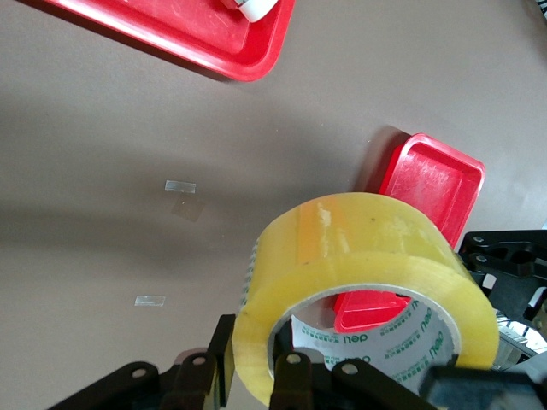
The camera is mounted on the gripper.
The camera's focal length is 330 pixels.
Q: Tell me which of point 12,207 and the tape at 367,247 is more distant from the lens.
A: point 12,207
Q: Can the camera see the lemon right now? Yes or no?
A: No
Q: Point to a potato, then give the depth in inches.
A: Not found
